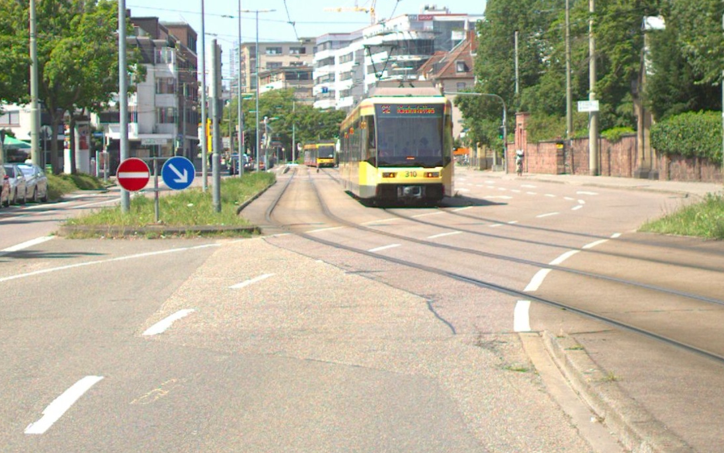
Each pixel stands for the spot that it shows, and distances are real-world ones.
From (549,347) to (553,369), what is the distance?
137 cm

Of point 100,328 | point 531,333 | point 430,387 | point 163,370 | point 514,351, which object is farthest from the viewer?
point 100,328

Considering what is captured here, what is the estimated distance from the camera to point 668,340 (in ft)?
54.7

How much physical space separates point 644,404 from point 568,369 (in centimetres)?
320

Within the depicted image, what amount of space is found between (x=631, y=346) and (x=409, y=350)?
1.64m

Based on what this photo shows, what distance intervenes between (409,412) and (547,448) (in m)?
1.76

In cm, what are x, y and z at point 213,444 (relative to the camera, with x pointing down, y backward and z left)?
(110, -1154, 76)

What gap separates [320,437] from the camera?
11.7 metres

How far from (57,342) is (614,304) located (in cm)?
546

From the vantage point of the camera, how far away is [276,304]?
21.5 meters

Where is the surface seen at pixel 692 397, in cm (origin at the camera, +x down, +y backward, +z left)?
(93, -1247, -181)

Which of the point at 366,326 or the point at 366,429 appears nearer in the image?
the point at 366,429

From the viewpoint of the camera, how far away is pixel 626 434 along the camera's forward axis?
1174cm

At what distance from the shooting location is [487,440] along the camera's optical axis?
11.6 m

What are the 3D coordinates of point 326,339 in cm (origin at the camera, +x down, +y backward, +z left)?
(86, -1748, 28)

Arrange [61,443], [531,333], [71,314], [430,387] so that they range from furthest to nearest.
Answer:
[71,314]
[531,333]
[430,387]
[61,443]

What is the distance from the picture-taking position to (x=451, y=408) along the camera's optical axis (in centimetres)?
1297

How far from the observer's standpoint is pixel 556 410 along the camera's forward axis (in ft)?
41.8

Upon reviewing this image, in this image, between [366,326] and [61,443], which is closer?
[61,443]

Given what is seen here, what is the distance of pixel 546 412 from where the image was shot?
1272 centimetres

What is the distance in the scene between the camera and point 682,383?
1329cm

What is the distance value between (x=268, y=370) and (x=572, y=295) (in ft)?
22.7

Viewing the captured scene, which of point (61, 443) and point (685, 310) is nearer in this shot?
point (61, 443)
